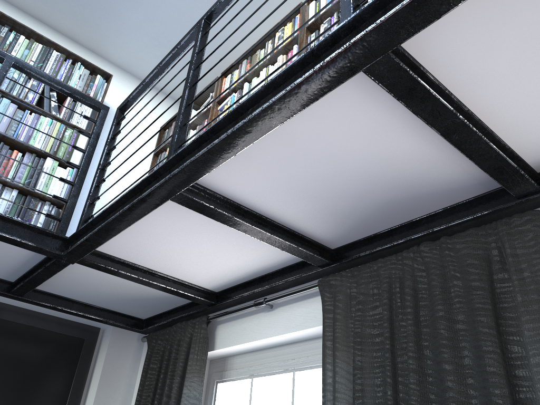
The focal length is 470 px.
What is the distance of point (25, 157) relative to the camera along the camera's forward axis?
2.95 metres

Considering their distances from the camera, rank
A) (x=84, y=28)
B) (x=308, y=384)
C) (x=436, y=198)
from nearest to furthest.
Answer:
1. (x=436, y=198)
2. (x=308, y=384)
3. (x=84, y=28)

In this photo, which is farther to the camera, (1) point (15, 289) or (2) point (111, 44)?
(2) point (111, 44)

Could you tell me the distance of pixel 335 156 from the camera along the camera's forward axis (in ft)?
4.96

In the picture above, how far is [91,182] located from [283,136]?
2.43 m

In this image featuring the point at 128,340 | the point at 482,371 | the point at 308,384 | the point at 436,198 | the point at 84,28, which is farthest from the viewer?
the point at 84,28

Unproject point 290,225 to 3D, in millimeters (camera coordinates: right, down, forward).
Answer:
(86, 175, 1932)

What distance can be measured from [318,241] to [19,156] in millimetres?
2024

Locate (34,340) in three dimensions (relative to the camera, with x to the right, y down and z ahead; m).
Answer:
(-1.47, 0.98, 2.92)

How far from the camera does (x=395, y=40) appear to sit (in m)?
1.02

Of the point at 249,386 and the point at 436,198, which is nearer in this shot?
the point at 436,198

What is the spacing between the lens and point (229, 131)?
52.2 inches

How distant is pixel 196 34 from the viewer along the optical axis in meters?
2.15

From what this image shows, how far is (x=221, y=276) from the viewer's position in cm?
246

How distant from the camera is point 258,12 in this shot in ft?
11.4

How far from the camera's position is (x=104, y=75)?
357cm

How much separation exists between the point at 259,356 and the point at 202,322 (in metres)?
0.37

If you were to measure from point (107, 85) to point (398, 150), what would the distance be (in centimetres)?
273

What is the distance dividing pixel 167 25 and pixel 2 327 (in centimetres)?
239

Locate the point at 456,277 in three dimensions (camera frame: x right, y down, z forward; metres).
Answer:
(0.62, 0.31, 1.56)

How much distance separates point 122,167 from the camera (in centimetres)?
368

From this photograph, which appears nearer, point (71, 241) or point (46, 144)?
point (71, 241)

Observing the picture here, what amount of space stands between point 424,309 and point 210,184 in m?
0.87
